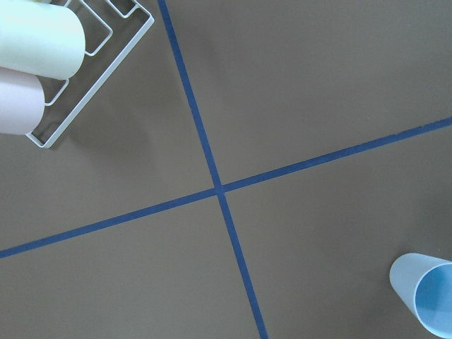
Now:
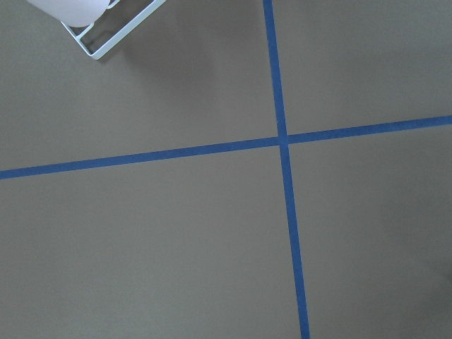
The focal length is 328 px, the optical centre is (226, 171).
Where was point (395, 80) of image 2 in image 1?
[303, 123]
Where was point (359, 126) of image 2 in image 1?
[281, 167]
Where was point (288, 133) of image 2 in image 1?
[222, 183]
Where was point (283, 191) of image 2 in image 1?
[227, 233]
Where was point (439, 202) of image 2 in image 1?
[361, 220]
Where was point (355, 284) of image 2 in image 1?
[304, 304]
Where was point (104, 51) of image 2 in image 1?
[53, 140]
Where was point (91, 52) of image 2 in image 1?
[42, 143]
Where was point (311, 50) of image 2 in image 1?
[228, 110]
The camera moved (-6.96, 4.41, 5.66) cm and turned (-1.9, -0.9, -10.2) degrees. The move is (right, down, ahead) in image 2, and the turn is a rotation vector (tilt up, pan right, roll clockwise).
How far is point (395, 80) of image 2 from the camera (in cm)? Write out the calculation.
In image 1: (303, 123)
Lens distortion: small
Without the rotation = (303, 123) rotated by (1.9, 0.9, 10.2) degrees = (317, 127)
Shift in x = 317 - 395 = -78 px
Pixels from centre = 317 - 226 = 91 px
Depth = (focal length * move right - pixels from centre * move ahead) / shift = (328 * (-6.96) - 91 * 5.66) / (-78) = (-2282.88 - 515.06) / (-78) = -2797.94 / (-78) = 35.9 cm
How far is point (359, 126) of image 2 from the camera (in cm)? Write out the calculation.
In image 1: (281, 167)
Lens distortion: small
Without the rotation = (281, 167) rotated by (1.9, 0.9, 10.2) degrees = (287, 166)
Shift in x = 287 - 359 = -72 px
Pixels from centre = 287 - 226 = 61 px
Depth = (focal length * move right - pixels from centre * move ahead) / shift = (328 * (-6.96) - 61 * 5.66) / (-72) = (-2282.88 - 345.26) / (-72) = -2628.14 / (-72) = 36.5 cm
